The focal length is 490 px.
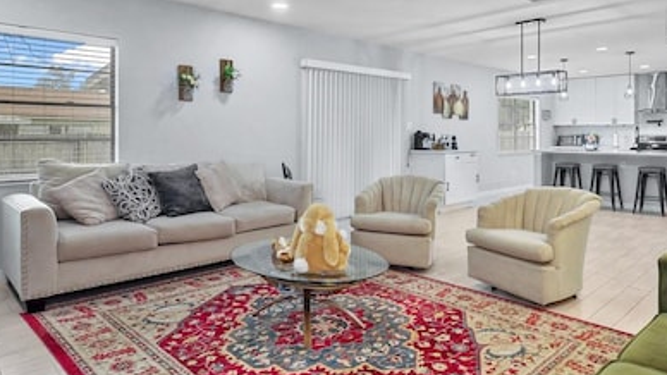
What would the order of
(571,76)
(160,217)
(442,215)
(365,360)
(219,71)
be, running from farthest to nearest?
(571,76), (442,215), (219,71), (160,217), (365,360)

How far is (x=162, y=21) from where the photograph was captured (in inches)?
191

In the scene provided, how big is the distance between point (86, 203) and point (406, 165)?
477cm

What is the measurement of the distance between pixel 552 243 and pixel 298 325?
177 cm

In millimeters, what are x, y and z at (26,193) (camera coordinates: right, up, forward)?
(-2550, -31, 4267)

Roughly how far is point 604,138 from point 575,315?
28.0 ft

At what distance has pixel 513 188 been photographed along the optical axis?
9440 mm

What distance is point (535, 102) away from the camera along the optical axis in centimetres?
1029

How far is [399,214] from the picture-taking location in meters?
4.48

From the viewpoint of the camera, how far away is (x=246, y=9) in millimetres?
5129

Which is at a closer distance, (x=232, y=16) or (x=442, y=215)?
(x=232, y=16)

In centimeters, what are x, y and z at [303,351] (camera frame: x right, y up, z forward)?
(-15, -88, 275)

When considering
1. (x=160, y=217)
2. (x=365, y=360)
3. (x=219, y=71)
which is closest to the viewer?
(x=365, y=360)

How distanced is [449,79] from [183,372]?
6799 mm

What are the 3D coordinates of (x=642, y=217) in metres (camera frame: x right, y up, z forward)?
(4.40, -0.42, 6.75)

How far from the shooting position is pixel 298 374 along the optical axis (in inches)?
99.2

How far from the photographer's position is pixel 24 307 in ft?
11.6

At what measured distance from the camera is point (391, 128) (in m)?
7.18

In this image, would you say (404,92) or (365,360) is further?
(404,92)

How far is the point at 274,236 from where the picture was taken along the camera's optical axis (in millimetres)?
4643

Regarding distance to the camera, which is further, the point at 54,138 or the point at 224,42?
the point at 224,42

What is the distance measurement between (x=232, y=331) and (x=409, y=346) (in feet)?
3.50

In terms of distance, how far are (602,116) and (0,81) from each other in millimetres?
10158
